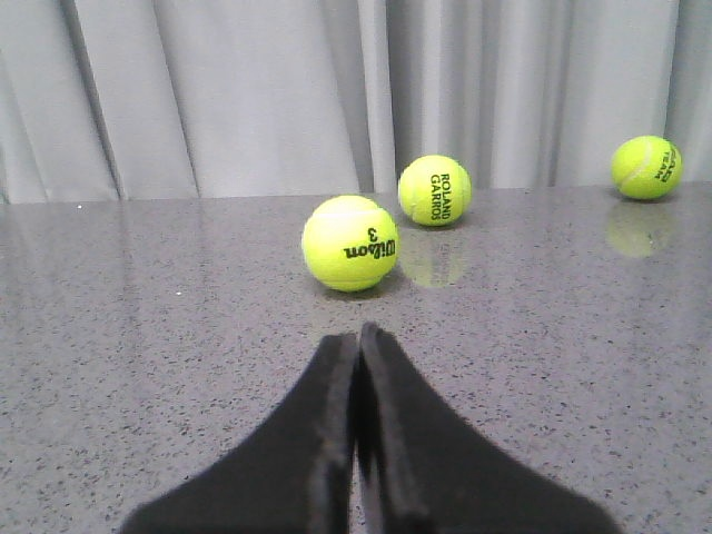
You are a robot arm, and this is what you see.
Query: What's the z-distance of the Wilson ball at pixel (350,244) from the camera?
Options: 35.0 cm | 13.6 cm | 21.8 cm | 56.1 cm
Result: 35.0 cm
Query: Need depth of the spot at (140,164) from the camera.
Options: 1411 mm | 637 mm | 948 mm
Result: 637 mm
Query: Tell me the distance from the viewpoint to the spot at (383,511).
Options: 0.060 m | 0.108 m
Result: 0.060 m
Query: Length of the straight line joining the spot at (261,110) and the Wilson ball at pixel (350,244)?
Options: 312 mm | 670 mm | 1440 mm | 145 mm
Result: 312 mm
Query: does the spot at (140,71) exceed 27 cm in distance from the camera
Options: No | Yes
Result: Yes
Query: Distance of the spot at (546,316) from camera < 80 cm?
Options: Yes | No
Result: Yes
